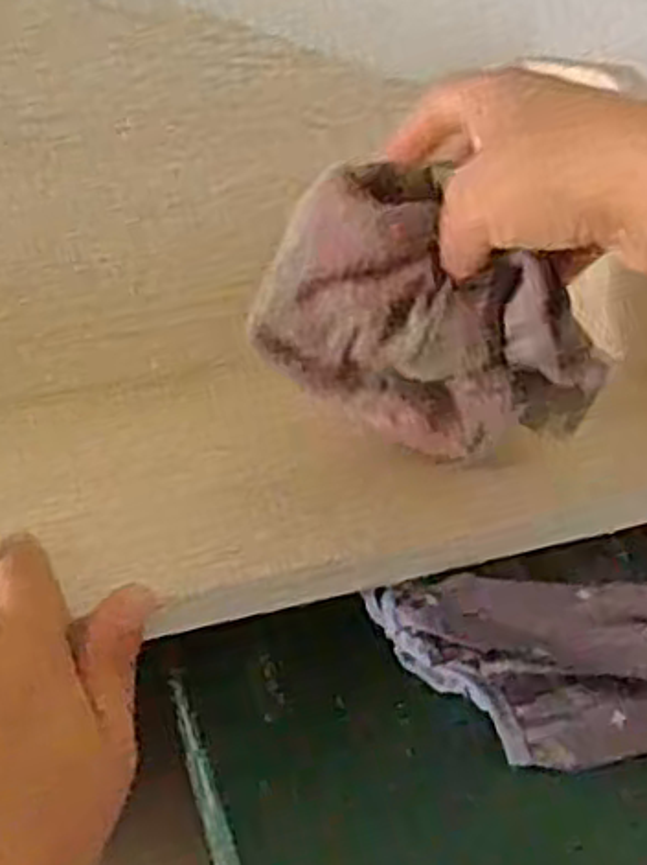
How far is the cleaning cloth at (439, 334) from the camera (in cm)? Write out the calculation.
Edges: (285, 227), (584, 415)
True size ≈ 13.0 cm
Size in pixels = sqrt((584 - 285)^2 + (415 - 227)^2) = 353 px
Focal length ≈ 1150 px
Depth = focal length * true size / size in pixels = 1150 * 13.0 / 353 = 42.4 cm
